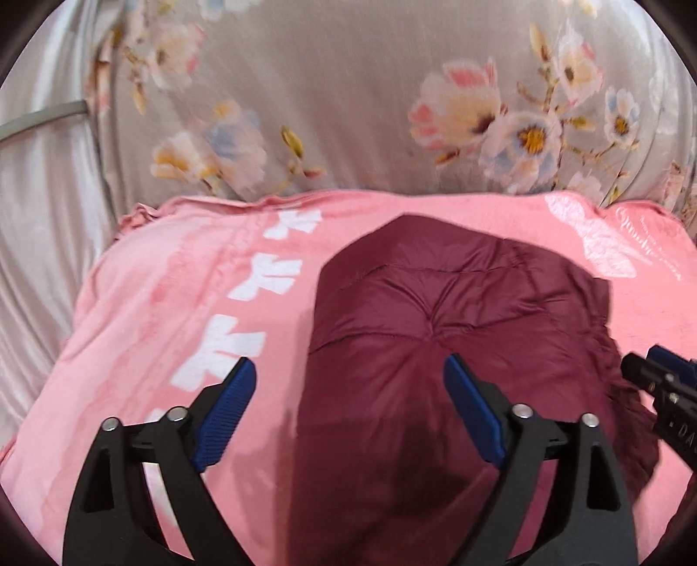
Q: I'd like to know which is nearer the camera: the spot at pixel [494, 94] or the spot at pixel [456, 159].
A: The spot at pixel [494, 94] is the nearer one.
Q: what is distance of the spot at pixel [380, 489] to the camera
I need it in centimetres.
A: 9.4 centimetres or so.
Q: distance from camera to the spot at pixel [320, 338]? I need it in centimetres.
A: The camera is 18.0 centimetres from the spot at pixel [320, 338].
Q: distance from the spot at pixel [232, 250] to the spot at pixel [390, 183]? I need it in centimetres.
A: I get 33.2 centimetres.
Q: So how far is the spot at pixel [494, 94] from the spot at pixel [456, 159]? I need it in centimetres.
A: ~15.5 centimetres
